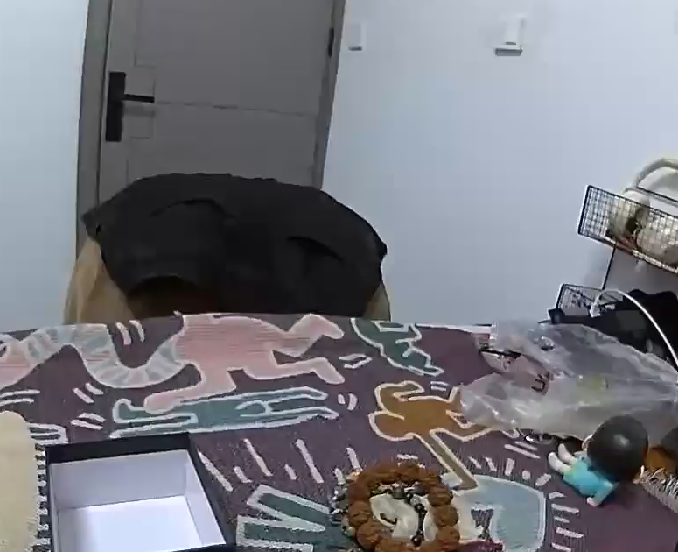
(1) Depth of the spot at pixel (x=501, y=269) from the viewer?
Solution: The camera is separated from the spot at pixel (x=501, y=269) by 129.0 cm.
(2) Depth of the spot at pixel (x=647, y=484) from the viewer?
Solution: The camera is separated from the spot at pixel (x=647, y=484) by 50.2 cm.
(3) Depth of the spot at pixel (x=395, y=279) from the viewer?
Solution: The camera is separated from the spot at pixel (x=395, y=279) by 166.4 cm.
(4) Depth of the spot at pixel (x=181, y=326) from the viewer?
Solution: The camera is separated from the spot at pixel (x=181, y=326) by 59.4 cm.
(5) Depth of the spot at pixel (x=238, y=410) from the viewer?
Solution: The camera is separated from the spot at pixel (x=238, y=410) by 50.0 cm.
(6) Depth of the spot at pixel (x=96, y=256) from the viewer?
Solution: The camera is separated from the spot at pixel (x=96, y=256) by 73.7 cm.
